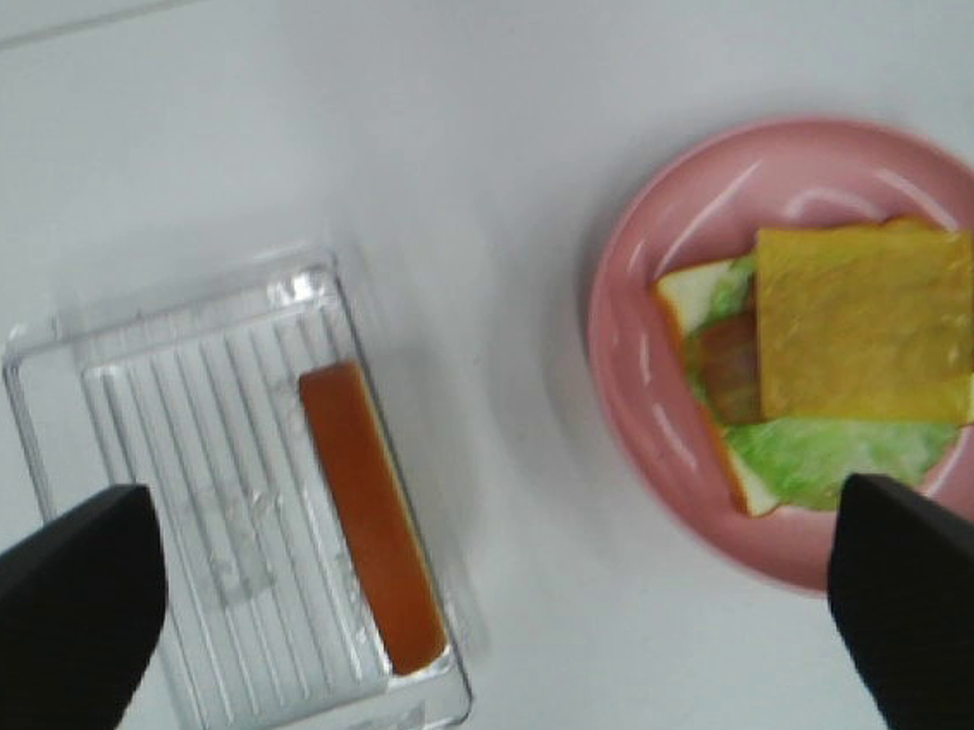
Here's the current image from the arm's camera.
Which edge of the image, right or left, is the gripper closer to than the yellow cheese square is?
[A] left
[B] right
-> A
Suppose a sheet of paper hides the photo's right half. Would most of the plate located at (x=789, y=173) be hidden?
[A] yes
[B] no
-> A
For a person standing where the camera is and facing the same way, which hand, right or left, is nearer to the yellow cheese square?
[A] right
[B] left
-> A
